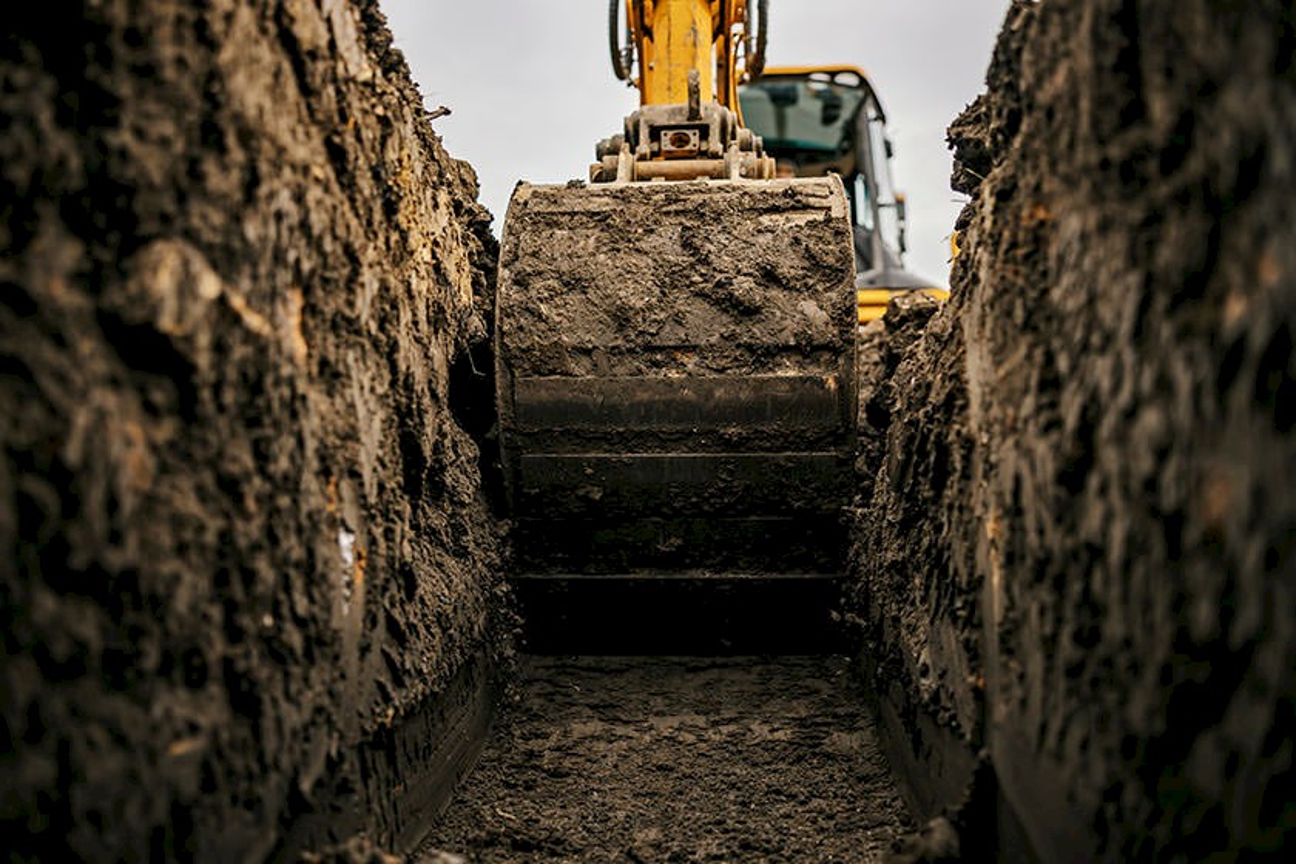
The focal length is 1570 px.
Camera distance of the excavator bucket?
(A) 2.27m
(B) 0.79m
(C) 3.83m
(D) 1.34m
C
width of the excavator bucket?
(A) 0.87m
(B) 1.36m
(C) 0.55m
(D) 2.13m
A
